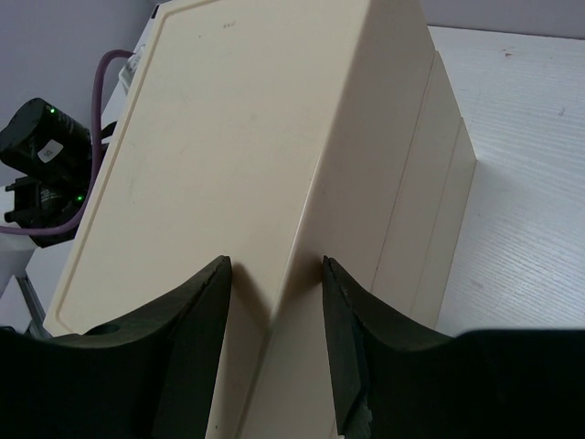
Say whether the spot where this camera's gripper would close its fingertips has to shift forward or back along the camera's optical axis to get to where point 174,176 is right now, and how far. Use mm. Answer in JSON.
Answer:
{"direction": "forward", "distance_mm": 35}

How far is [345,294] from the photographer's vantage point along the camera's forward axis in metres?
0.102

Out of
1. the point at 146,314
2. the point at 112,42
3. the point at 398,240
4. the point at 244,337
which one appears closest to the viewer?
the point at 146,314

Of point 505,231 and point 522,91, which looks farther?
point 522,91

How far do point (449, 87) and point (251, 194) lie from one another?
152mm

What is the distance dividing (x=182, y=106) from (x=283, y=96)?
0.073 metres

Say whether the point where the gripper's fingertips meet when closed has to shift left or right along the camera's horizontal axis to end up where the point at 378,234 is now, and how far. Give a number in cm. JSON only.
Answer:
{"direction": "right", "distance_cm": 4.8}

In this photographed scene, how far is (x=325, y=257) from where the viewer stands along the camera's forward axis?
0.471 feet

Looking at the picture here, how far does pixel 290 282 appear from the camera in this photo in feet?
0.424

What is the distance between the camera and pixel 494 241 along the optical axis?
30.8 centimetres

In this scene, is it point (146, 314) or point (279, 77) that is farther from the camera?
point (279, 77)

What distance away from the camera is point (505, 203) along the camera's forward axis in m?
0.310

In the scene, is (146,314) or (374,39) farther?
(374,39)

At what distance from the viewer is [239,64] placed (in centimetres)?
17.7

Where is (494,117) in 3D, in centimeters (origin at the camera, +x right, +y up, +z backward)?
(18.9, 10.1, -33.3)

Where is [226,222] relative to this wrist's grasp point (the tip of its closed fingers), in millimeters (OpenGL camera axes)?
(-22, 18, -5)

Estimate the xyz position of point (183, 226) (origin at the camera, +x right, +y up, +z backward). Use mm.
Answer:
(-52, -1, -170)

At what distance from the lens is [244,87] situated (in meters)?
0.170

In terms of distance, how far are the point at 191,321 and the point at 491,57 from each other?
390 mm

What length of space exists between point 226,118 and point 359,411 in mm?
142

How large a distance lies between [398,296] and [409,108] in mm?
106

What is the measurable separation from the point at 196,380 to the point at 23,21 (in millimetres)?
898

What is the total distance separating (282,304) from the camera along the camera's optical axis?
5.04 inches

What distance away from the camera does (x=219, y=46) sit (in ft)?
0.629

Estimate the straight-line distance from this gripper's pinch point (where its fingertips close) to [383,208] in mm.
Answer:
61

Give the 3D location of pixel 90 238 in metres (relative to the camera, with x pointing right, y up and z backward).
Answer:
(-0.125, -0.008, -0.219)

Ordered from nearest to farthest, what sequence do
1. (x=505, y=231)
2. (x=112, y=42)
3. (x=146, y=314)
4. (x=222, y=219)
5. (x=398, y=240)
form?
(x=146, y=314) < (x=222, y=219) < (x=398, y=240) < (x=505, y=231) < (x=112, y=42)
